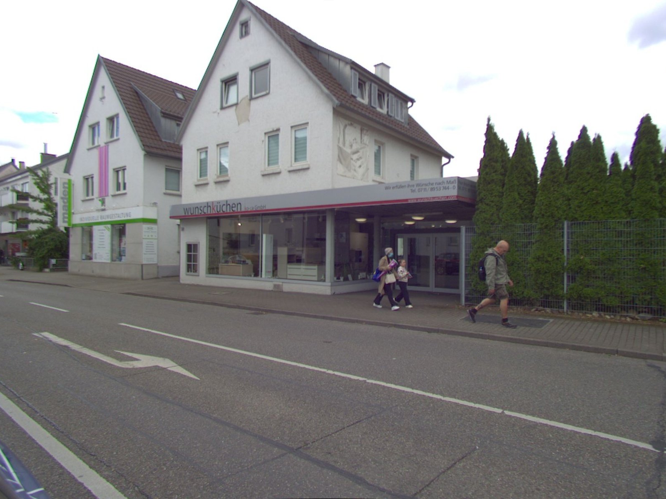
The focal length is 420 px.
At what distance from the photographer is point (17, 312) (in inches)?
393

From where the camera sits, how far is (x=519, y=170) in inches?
414

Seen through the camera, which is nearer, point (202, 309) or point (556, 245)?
point (556, 245)

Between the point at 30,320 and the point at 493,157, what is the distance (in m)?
11.4

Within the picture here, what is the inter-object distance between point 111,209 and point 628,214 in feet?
79.6

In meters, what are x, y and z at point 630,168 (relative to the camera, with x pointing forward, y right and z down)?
(9.20, 6.57, -1.75)

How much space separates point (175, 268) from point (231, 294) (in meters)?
10.4

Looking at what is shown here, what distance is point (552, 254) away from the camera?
9.77m

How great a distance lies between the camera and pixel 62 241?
31.0 m

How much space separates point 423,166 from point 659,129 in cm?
1086

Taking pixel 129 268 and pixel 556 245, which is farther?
pixel 129 268

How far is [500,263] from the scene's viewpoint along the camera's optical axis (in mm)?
8436

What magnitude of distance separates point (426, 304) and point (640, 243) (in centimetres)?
498

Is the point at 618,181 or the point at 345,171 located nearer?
the point at 618,181

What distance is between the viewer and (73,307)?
11286mm

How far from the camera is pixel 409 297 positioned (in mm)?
11267

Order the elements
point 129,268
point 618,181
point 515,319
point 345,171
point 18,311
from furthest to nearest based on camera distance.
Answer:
1. point 129,268
2. point 345,171
3. point 18,311
4. point 618,181
5. point 515,319

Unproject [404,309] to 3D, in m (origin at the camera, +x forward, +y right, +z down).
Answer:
(10.53, 1.81, 1.48)

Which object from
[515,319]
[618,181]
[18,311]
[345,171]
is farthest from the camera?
[345,171]

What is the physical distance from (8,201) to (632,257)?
51.4 m

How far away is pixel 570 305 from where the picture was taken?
962cm

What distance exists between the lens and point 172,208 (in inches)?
912

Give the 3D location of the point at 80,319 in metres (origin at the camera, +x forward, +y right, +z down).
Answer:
(8.90, -5.44, 1.48)
